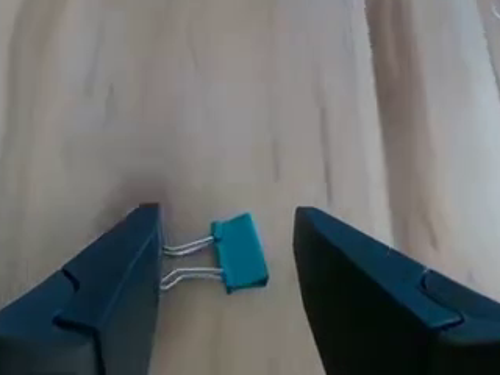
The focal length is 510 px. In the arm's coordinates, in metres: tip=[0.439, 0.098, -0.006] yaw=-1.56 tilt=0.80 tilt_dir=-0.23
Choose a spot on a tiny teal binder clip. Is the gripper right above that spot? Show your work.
Tiny teal binder clip: at (235, 253)
Where the gripper would land: (232, 227)
Gap right in the picture ≈ 0.000 m
Gap up in the picture ≈ -0.005 m
Picture right, in the arm's axes = (cos(yaw), sin(yaw)) = (cos(-1.56), sin(-1.56)) = (0.011, -1.000)
Picture up, in the arm's axes = (-sin(yaw), cos(yaw)) = (1.000, 0.011)
Move = gap right * picture right + gap up * picture up = 0.000 * (0.011, -1.000) + (-0.005) * (1.000, 0.011) = (-0.005, 0.000) m
Target = tip + move = (0.439, 0.098) + (-0.005, 0.000) = (0.434, 0.098) m
Length of the move = sqrt((-0.005)^2 + 0.000^2) = 0.005 m
Lined up (within 0.02 m)? 0.005 < 0.02, so yes
